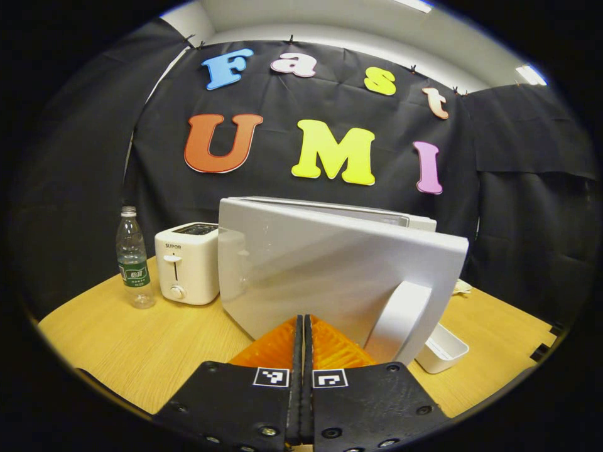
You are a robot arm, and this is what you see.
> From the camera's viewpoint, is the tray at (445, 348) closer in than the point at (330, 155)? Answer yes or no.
yes
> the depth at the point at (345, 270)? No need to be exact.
~14 cm
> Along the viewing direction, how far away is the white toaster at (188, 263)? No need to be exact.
~32 cm
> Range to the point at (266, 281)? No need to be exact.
~21 cm
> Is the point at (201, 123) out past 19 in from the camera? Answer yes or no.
yes
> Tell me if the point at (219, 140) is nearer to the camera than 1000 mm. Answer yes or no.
yes
